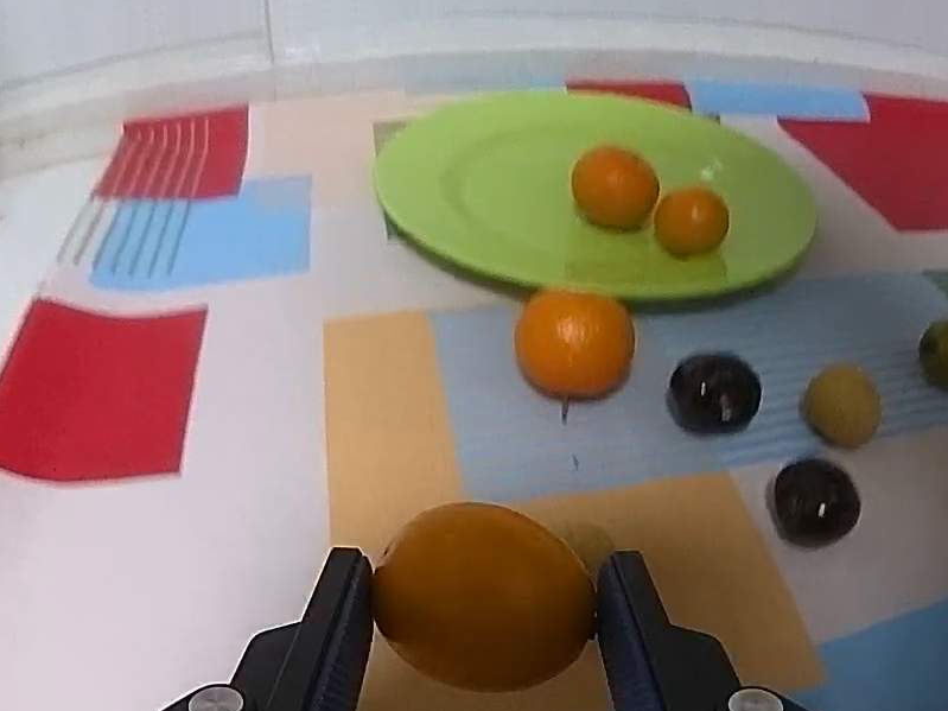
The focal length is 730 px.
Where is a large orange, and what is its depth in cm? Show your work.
Location: (574, 342)
Edge pixels: (514, 338), (632, 353)
Size in the image = sqrt((632 - 514)^2 + (353 - 338)^2) = 119 px
Actual size ≈ 3.9 cm
Distance = focal length * actual size / size in the image = 730 * 3.9 / 119 = 23.9 cm
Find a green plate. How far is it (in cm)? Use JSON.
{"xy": [476, 181], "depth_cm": 36.1}
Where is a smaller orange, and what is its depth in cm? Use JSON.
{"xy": [693, 218], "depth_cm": 29.4}
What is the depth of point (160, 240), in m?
0.33
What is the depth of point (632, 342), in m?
0.24
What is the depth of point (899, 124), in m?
0.47
